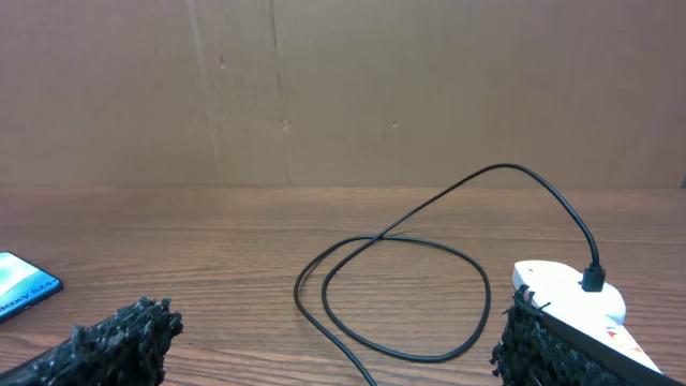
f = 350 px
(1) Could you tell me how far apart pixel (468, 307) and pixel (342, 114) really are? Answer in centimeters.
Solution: About 37.4 centimeters, straight-line.
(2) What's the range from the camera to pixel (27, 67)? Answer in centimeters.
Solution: I'd say 64.3 centimeters.
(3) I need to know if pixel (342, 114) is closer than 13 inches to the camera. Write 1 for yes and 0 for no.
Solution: 0
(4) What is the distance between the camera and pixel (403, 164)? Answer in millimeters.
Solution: 620 millimeters.
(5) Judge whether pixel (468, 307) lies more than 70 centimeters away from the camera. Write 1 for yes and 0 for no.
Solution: 0
